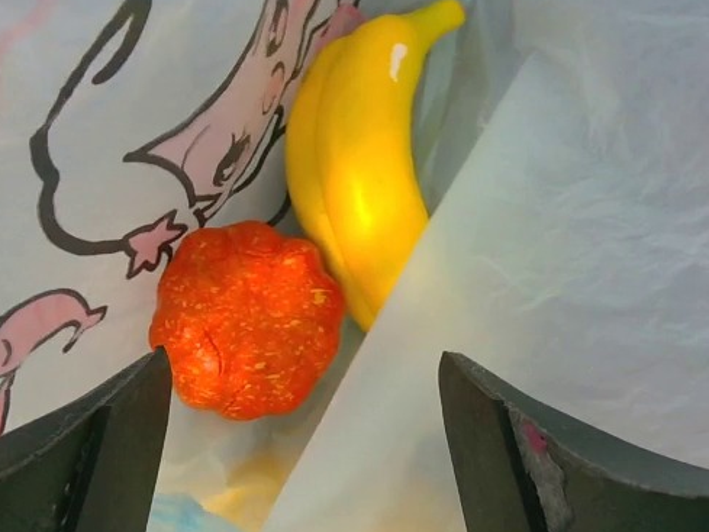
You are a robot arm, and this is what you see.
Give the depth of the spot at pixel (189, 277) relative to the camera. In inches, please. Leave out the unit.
7.9
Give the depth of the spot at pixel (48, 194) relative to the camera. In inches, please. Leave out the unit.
5.6
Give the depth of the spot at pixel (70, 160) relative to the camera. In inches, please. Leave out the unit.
5.7
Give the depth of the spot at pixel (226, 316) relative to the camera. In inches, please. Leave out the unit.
8.0
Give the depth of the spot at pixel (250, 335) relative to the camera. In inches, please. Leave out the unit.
8.1
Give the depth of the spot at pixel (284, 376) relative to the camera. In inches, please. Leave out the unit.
8.2
